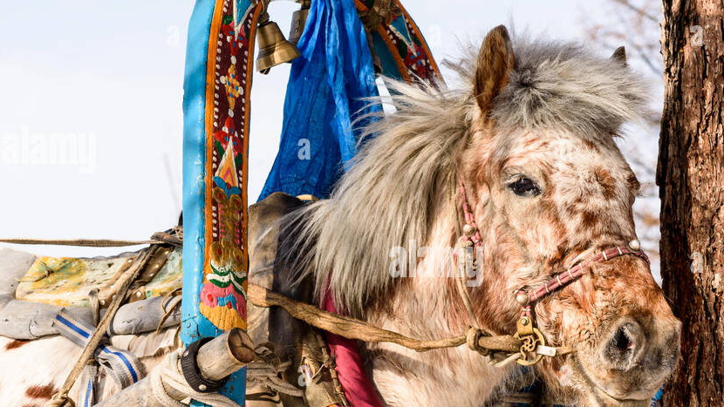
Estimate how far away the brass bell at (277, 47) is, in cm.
273.6
